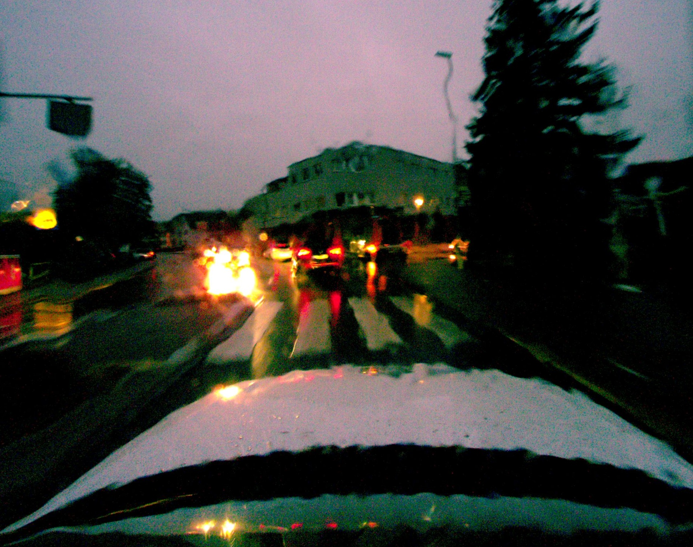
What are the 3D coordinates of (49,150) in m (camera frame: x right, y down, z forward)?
(-3.01, -1.26, 3.78)

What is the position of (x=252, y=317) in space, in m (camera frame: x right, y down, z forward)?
(-1.80, 0.83, 7.18)

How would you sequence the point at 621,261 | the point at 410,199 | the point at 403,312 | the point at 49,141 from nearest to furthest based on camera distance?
1. the point at 49,141
2. the point at 403,312
3. the point at 621,261
4. the point at 410,199

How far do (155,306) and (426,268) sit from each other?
372 inches

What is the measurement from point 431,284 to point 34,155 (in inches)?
339

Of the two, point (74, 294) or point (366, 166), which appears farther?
point (366, 166)

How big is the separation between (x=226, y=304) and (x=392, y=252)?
1878cm

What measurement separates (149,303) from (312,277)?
5.87m

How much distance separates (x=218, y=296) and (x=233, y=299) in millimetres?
553

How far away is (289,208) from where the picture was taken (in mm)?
43493

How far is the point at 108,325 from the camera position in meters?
7.18

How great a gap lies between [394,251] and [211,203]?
61.0 feet

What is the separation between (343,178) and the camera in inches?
1331

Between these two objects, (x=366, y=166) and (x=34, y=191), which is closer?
(x=34, y=191)

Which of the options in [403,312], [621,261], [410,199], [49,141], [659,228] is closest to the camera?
[49,141]

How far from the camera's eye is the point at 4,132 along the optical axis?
349 centimetres

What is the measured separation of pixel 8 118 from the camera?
348cm

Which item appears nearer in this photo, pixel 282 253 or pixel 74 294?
pixel 74 294

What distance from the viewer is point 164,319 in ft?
24.2

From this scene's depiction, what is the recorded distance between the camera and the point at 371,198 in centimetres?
3392

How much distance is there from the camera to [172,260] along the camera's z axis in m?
9.13

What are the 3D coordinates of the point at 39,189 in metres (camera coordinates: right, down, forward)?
(-3.08, -0.86, 3.80)

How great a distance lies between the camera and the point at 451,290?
9303 millimetres
